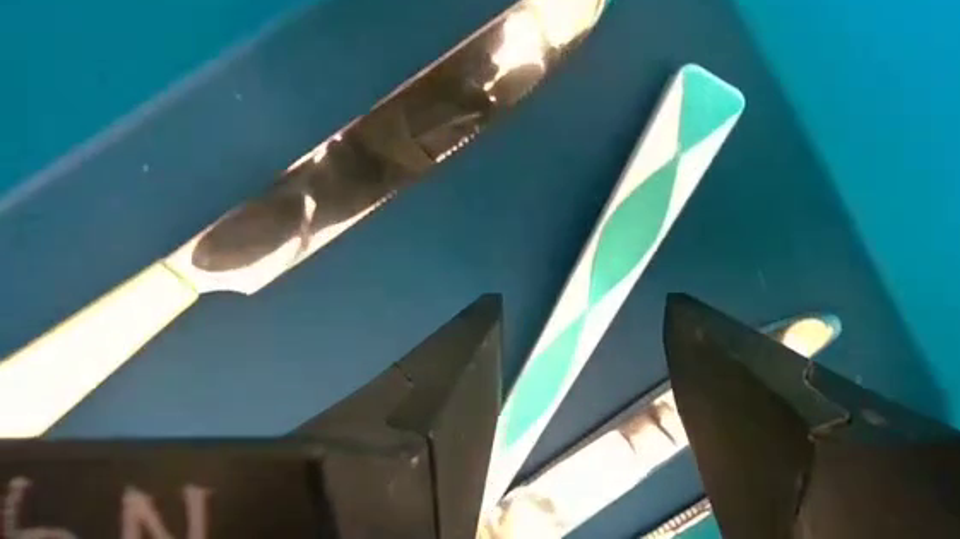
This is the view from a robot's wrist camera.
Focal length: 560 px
If the picture were rotated 90 degrees to the right, would the pale-blue handle located at (642, 223) sit above or below the knife located at (394, 127)?
below
After rotating the picture a whole turn, is the knife located at (394, 127) on the right or left of the pale-blue handle located at (642, 223)?
left
